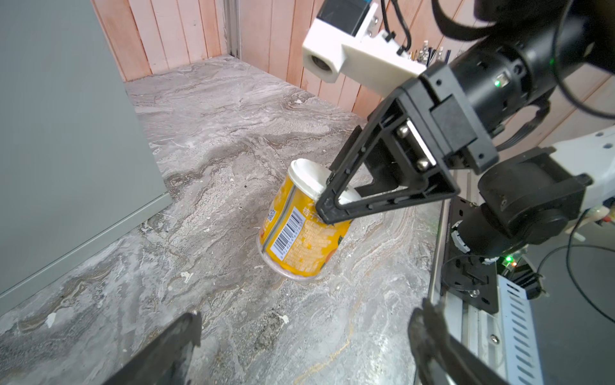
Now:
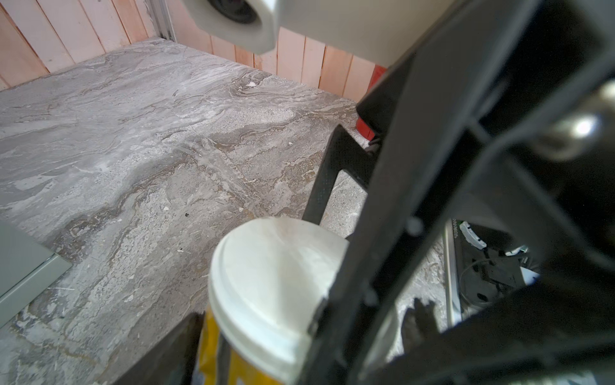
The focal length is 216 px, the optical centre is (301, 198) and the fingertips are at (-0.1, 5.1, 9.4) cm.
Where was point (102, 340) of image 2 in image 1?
[190, 249]
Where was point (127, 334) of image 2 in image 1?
[205, 250]
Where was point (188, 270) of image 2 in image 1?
[245, 222]
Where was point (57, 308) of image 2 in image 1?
[164, 226]
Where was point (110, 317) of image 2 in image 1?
[195, 238]
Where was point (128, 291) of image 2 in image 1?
[206, 225]
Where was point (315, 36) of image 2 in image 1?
[356, 79]
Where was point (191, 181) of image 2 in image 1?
[249, 164]
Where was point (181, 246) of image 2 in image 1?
[241, 206]
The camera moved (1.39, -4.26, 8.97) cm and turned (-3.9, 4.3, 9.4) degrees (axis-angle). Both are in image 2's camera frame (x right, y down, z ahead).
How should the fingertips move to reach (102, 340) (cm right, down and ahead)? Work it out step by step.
Match in image 1: (190, 249)
Lens distortion: small
With the camera's turn undone = (190, 249) rotated by (3.9, -4.3, -9.4) degrees = (180, 255)
Shift in y = 255 - 340 = -85 px
Pixels from centre = 255 - 198 = 57 px
Depth = (focal length * move down - pixels from centre * move ahead) / shift = (216 * (-4.26) - 57 * 8.97) / (-85) = (-920.16 - 511.29) / (-85) = -1431.45 / (-85) = 16.8 cm
Right of the camera ~ -15.6 cm
Down from the camera ~ 10.4 cm
From the fingertips = (right, down, depth) - fingertips = (-15.6, 10.4, 16.8) - (-0.1, 5.1, 9.4) = (-15.5, 5.3, 7.4) cm
Is that point where the fingertips would close? no
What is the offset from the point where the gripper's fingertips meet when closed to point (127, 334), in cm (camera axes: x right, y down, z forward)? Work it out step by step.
Match in image 1: (205, 250)
Lens distortion: small
With the camera's turn undone = (205, 250) rotated by (3.9, -4.3, -9.4) degrees = (196, 253)
Shift in y = 253 - 334 = -81 px
Pixels from centre = 253 - 198 = 55 px
Depth = (focal length * move down - pixels from centre * move ahead) / shift = (216 * (-4.26) - 55 * 8.97) / (-81) = (-920.16 - 493.35) / (-81) = -1413.51 / (-81) = 17.5 cm
Right of the camera ~ -14.1 cm
Down from the camera ~ 10.4 cm
From the fingertips = (right, down, depth) - fingertips = (-14.1, 10.4, 17.5) - (-0.1, 5.1, 9.4) = (-14.0, 5.3, 8.1) cm
Is that point where the fingertips would close? no
